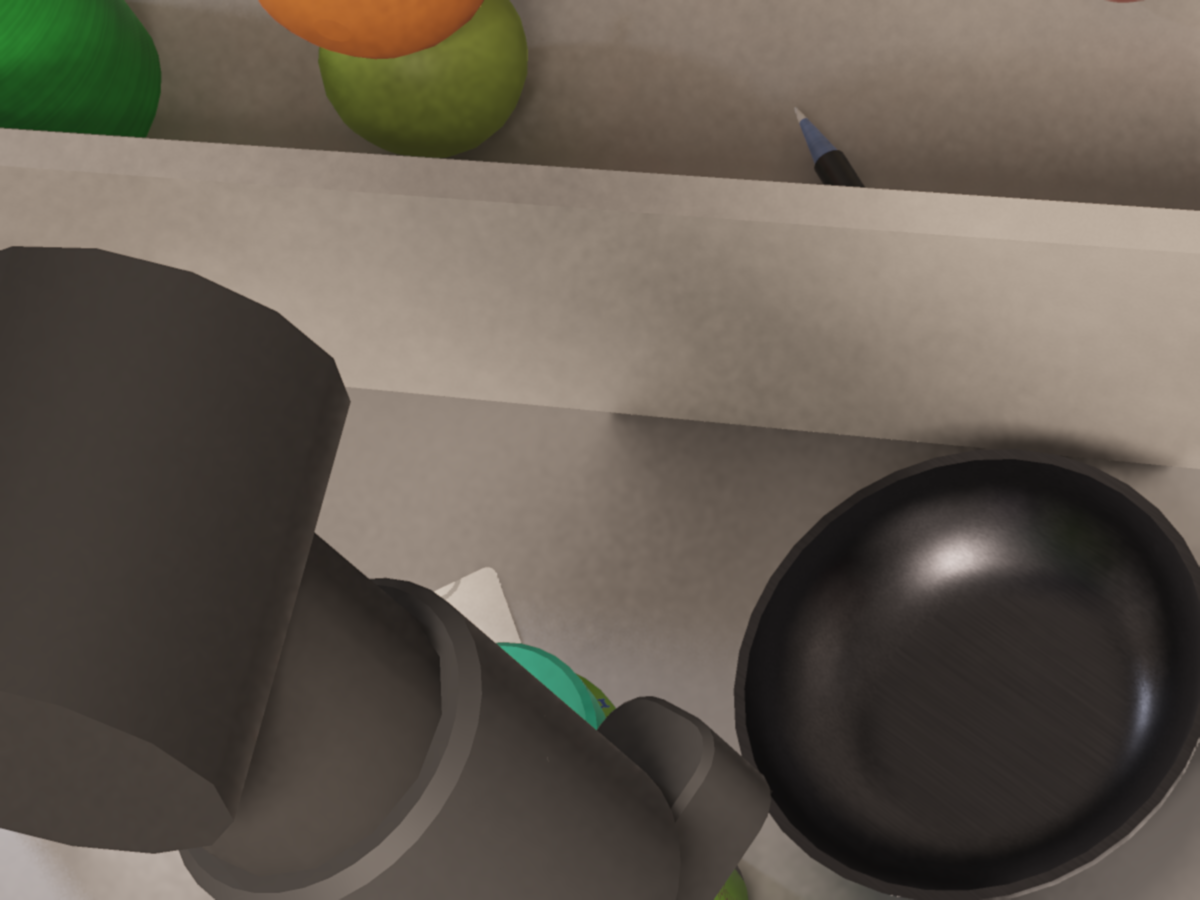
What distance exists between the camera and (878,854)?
3.436ft

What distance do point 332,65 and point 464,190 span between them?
0.449 feet

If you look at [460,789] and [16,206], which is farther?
[16,206]

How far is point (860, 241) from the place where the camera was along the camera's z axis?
1.020 meters

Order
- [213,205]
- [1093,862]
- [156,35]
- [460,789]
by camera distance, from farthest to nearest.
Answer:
[156,35] → [213,205] → [1093,862] → [460,789]

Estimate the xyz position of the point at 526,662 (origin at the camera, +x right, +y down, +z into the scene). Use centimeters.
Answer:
(-1.8, 5.2, 97.9)

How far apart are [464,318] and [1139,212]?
0.731 feet

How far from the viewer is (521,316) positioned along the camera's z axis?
3.662 ft

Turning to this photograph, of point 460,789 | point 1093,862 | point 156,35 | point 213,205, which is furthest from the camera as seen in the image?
point 156,35

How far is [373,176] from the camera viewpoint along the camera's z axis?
3.523 feet

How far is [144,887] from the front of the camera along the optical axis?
1.135 m

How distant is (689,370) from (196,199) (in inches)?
5.74

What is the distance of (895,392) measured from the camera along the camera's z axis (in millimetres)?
1095

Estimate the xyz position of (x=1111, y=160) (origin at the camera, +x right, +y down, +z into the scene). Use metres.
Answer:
(0.146, -0.083, 1.139)

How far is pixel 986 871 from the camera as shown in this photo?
103.8 cm

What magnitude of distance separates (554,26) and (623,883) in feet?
1.700

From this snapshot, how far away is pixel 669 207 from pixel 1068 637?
16.0 cm

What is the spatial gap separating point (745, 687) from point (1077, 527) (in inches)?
3.92

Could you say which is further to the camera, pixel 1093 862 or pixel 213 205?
pixel 213 205

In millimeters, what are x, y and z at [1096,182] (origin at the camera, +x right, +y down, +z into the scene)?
(142, -76, 1137)

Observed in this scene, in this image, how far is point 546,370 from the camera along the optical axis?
1144 millimetres

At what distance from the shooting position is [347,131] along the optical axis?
1237mm
